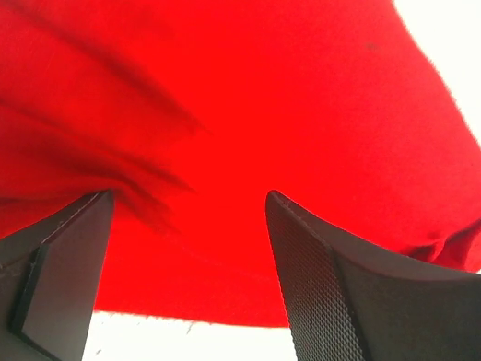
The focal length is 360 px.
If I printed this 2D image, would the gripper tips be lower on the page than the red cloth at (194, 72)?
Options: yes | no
yes
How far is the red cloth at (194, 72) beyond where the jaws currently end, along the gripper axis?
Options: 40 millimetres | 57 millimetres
40 millimetres
